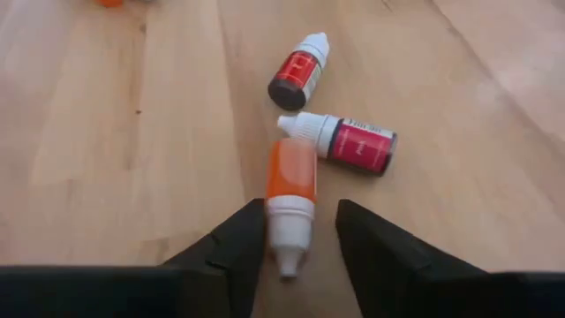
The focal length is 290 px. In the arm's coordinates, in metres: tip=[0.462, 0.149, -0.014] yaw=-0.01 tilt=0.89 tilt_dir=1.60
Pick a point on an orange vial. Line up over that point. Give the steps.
Orange vial: pixel (290, 180)
Spot straight below the gripper: (308, 209)
Offset right in the image ≈ -0.006 m
Offset up in the image ≈ 0.004 m
Image right, in the arm's axes = (cos(yaw), sin(yaw)) = (cos(-0.01), sin(-0.01)) = (1.000, -0.010)
Image up, in the arm's axes = (-sin(yaw), cos(yaw)) = (0.010, 1.000)
Move = offset right × image right + offset up × image up = -0.006 × (1.000, -0.010) + 0.004 × (0.010, 1.000) = (-0.006, 0.004) m
Goal = tip + move = (0.462, 0.149) + (-0.006, 0.004) = (0.456, 0.153) m
Distance to move = √((-0.006)² + 0.004²) = 0.007 m
Lined up to begin with (within 0.02 m)? 0.007 < 0.02, so yes
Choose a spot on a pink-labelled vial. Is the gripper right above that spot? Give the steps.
Pink-labelled vial: pixel (354, 140)
Spot straight below the gripper: (308, 209)
Offset right in the image ≈ 0.018 m
Offset up in the image ≈ 0.021 m
Image right, in the arm's axes = (cos(yaw), sin(yaw)) = (cos(-0.01), sin(-0.01)) = (1.000, -0.010)
Image up, in the arm's axes = (-sin(yaw), cos(yaw)) = (0.010, 1.000)
Move = offset right × image right + offset up × image up = 0.018 × (1.000, -0.010) + 0.021 × (0.010, 1.000) = (0.018, 0.021) m
Goal = tip + move = (0.462, 0.149) + (0.018, 0.021) = (0.480, 0.170) m
Distance to move = √(0.018² + 0.021²) = 0.028 m
Lined up (within 0.02 m)? 0.028 ≥ 0.02, so no
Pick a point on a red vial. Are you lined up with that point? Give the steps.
Red vial: pixel (298, 72)
Spot straight below the gripper: (308, 209)
Offset right in the image ≈ -0.003 m
Offset up in the image ≈ 0.056 m
Image right, in the arm's axes = (cos(yaw), sin(yaw)) = (cos(-0.01), sin(-0.01)) = (1.000, -0.010)
Image up, in the arm's axes = (-sin(yaw), cos(yaw)) = (0.010, 1.000)
Move = offset right × image right + offset up × image up = -0.003 × (1.000, -0.010) + 0.056 × (0.010, 1.000) = (-0.002, 0.056) m
Goal = tip + move = (0.462, 0.149) + (-0.002, 0.056) = (0.460, 0.205) m
Distance to move = √((-0.002)² + 0.056²) = 0.056 m
Lined up (within 0.02 m)? 0.056 ≥ 0.02, so no
